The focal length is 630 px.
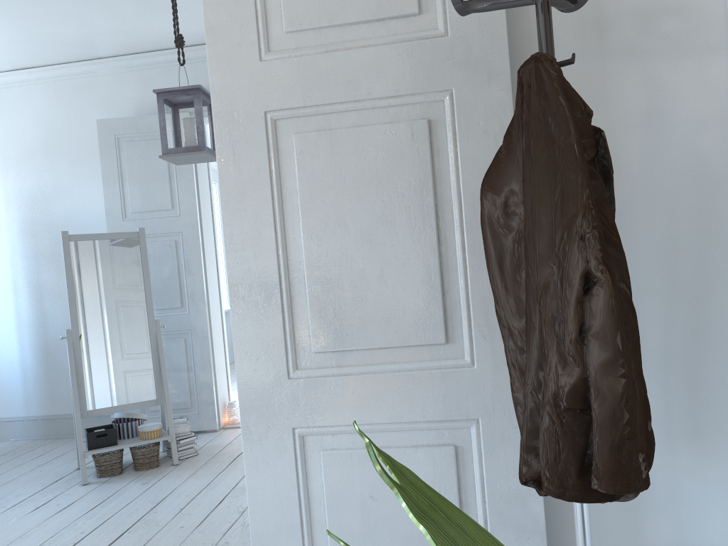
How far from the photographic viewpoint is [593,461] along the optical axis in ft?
3.09

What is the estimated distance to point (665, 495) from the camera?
1415 mm

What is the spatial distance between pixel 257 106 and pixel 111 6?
2.98m

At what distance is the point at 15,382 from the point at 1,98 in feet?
7.22

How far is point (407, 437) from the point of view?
1.41m

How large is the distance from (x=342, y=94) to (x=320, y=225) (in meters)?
0.29

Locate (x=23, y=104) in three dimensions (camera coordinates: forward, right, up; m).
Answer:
(4.84, -2.61, 1.38)

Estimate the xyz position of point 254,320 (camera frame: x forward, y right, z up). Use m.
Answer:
(1.44, -0.25, -0.08)

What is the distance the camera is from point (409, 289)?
1387 millimetres

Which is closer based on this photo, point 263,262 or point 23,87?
point 263,262

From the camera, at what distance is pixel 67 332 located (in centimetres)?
380

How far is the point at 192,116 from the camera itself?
2936mm

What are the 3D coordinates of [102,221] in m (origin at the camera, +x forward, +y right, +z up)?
(4.79, -1.99, 0.48)

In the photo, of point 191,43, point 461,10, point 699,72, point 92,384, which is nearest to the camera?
point 461,10

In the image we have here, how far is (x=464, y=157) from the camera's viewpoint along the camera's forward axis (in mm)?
1361

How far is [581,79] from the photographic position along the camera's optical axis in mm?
1405

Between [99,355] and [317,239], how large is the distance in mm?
2936

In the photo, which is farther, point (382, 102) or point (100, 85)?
point (100, 85)

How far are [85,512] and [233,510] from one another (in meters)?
0.79

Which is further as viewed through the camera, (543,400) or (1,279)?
(1,279)

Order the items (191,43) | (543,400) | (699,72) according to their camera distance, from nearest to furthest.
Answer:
(543,400)
(699,72)
(191,43)

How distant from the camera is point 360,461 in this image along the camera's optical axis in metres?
1.42

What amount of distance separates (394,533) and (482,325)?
51 centimetres
